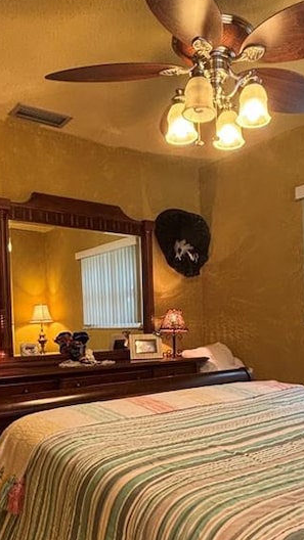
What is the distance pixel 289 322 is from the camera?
3.32 metres

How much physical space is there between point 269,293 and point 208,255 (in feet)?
2.33

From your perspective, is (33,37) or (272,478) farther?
(33,37)

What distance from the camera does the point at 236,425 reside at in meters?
1.65

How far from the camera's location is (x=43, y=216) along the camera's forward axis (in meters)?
3.32

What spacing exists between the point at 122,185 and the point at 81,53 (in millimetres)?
1280

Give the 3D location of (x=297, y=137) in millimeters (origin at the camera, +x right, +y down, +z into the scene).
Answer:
(1012, -885, 3383)

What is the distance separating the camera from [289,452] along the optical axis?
133 cm

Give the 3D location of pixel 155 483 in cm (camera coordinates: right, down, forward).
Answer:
(1, 53, 110)

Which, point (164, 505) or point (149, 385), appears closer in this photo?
point (164, 505)

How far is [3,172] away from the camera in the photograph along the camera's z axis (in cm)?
326

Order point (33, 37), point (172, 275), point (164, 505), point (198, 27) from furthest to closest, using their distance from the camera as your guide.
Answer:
point (172, 275)
point (33, 37)
point (198, 27)
point (164, 505)

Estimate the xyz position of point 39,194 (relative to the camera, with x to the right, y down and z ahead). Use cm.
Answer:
(-73, -47, 332)

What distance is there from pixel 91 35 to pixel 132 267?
168cm

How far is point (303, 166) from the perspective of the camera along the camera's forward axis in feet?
10.9

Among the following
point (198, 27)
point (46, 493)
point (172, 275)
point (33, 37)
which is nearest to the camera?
point (46, 493)

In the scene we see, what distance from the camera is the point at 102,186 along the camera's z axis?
12.0ft

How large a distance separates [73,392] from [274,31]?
167 cm

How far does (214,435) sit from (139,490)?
0.50m

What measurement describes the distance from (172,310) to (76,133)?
1443 mm

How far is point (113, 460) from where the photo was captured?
1.28 metres

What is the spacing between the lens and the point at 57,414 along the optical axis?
1.82 meters

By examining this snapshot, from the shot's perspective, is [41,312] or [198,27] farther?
[41,312]
